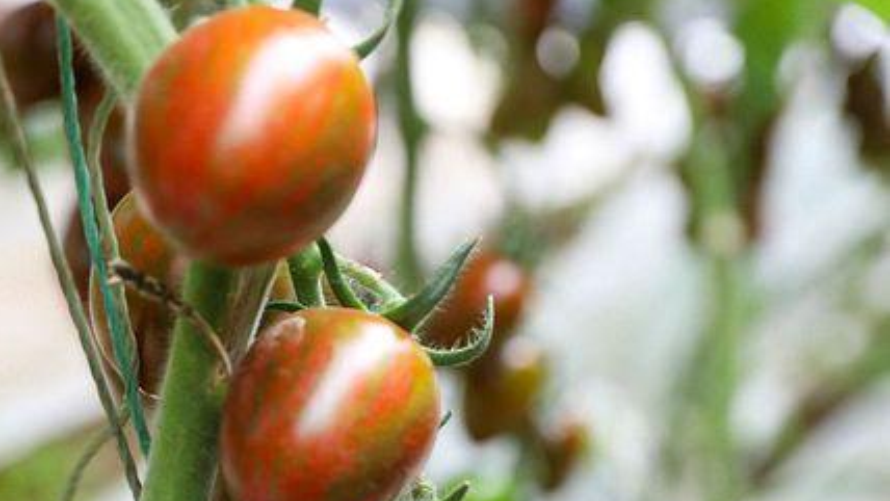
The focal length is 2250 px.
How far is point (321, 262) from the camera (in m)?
0.336
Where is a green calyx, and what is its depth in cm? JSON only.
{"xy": [389, 298], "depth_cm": 34.0}
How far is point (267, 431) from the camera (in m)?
0.310
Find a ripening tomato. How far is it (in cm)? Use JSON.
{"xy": [252, 134], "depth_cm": 29.4}
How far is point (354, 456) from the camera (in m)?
0.315
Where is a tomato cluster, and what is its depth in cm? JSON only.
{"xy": [315, 431], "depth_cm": 31.3}
